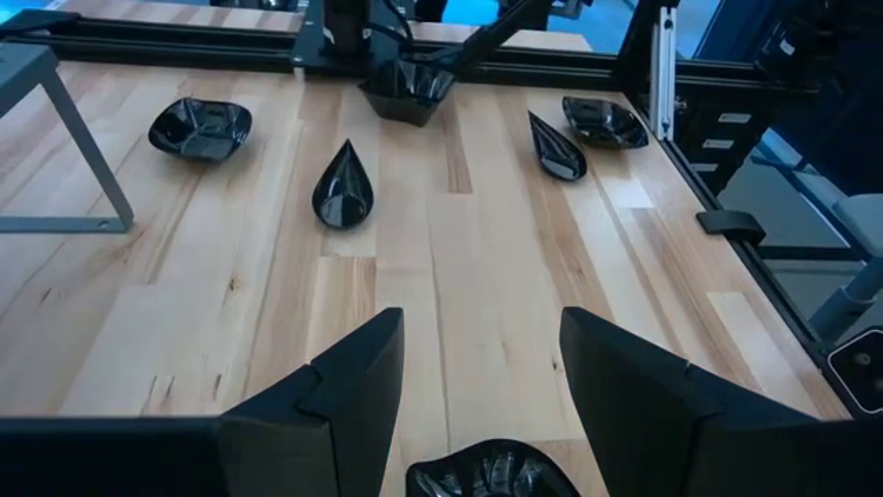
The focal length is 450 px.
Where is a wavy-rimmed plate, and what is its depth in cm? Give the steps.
Location: (493, 474)
Edge pixels: (410, 468), (559, 468)
Span in pixels = 559 - 410 = 149 px
Real span: about 7.6 cm
Distance from the camera = focal length * real span / span in pixels = 450 * 7.6 / 149 = 23.0 cm
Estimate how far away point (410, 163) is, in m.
0.438
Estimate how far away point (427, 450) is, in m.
0.256
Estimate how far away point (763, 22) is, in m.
2.291
